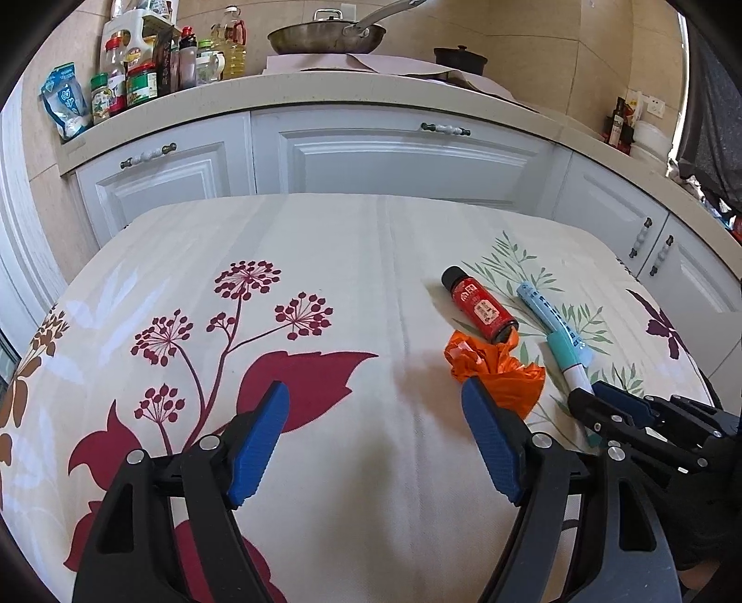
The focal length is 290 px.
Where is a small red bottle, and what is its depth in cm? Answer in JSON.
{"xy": [493, 321], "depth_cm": 17.2}
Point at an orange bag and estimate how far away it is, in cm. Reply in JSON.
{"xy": [514, 386], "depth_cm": 12.6}
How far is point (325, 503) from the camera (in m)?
0.11
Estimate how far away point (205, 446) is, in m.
0.07
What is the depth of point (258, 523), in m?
0.09
